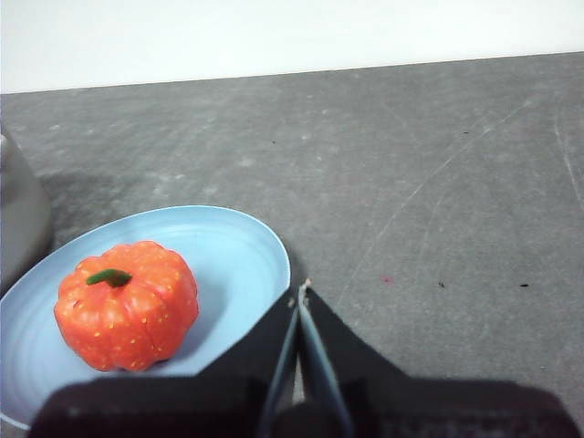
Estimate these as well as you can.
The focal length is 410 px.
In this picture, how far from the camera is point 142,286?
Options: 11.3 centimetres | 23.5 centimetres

23.5 centimetres

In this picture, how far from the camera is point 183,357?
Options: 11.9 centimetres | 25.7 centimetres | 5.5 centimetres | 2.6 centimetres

25.7 centimetres

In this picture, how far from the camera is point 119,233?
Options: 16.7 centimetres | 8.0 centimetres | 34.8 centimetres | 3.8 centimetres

34.8 centimetres

